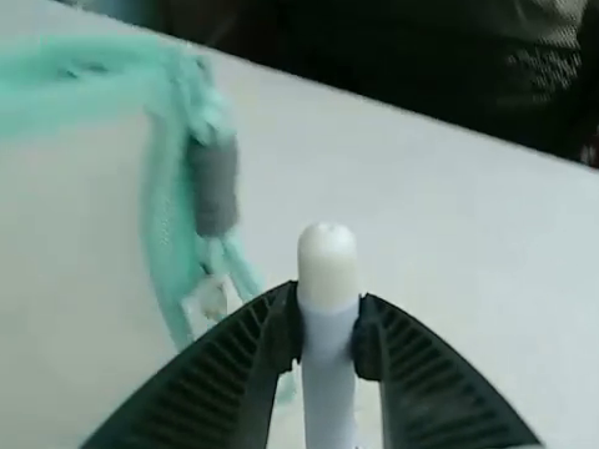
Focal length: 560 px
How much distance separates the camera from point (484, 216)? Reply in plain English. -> From the viewpoint of this photo, point (484, 216) is 15.2 in away.
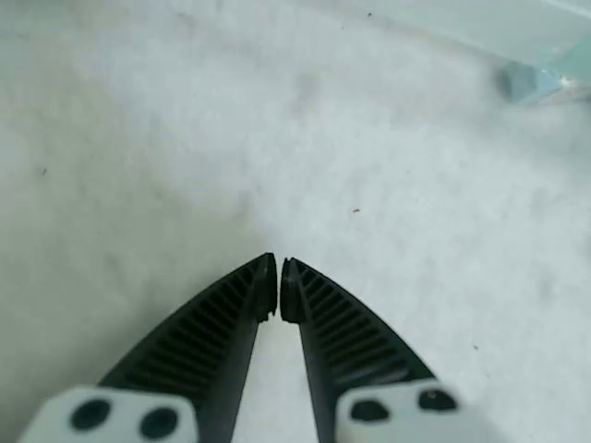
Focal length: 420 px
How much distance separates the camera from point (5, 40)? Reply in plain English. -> From the viewpoint of this photo, point (5, 40) is 6.4 in away.
